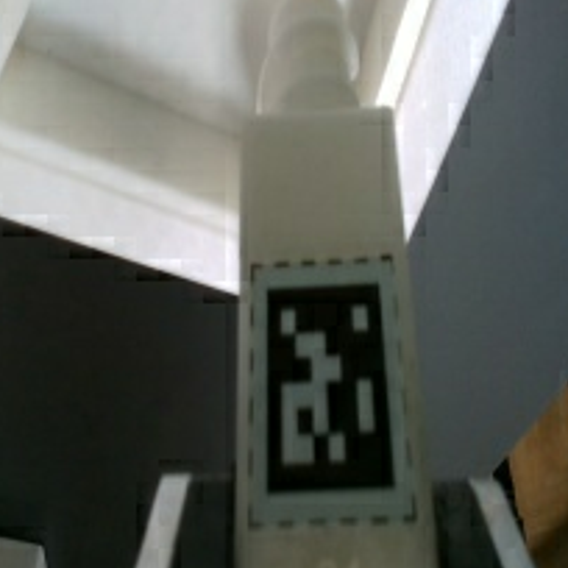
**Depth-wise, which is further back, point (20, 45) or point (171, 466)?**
Point (171, 466).

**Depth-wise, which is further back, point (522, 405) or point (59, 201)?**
Point (522, 405).

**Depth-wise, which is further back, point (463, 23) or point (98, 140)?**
Point (98, 140).

